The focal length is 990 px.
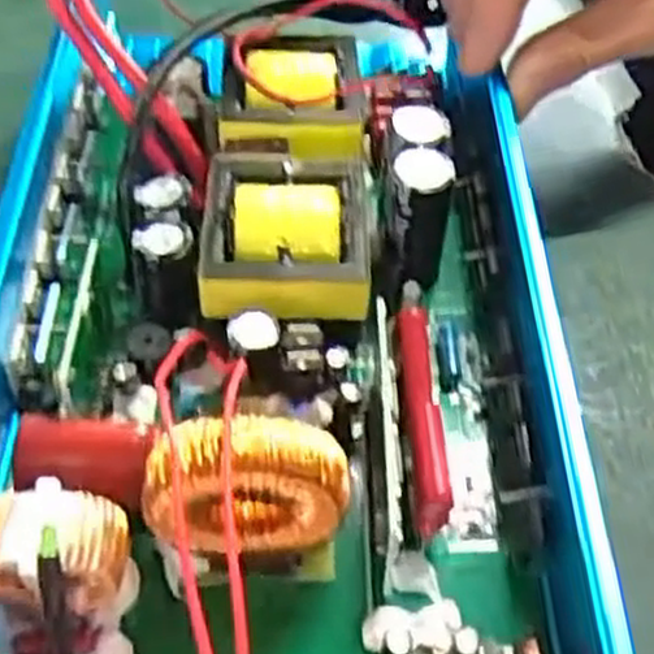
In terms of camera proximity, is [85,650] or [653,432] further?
[653,432]

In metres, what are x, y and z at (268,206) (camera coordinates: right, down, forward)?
(-0.015, -0.033, 0.262)

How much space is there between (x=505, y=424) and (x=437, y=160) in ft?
0.232

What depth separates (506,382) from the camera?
25.7 cm

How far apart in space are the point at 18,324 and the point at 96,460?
0.149ft

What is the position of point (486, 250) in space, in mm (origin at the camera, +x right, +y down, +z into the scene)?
(46, -22, 282)

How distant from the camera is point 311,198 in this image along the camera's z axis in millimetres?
264

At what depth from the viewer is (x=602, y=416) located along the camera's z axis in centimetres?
28.5

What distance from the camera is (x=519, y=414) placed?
0.254 m

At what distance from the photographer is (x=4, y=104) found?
35.7 cm

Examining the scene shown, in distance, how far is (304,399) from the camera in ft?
0.847

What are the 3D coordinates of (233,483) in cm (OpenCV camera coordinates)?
(-1.8, 3.0, 20.5)

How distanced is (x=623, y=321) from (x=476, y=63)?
0.093m

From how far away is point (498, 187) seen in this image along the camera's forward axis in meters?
0.293

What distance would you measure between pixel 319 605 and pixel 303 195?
0.337 feet

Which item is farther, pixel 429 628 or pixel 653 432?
pixel 653 432

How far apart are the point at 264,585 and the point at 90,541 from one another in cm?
4.2

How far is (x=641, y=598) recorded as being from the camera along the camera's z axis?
0.254m

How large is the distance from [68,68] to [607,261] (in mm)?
184

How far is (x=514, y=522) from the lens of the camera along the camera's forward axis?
0.802ft
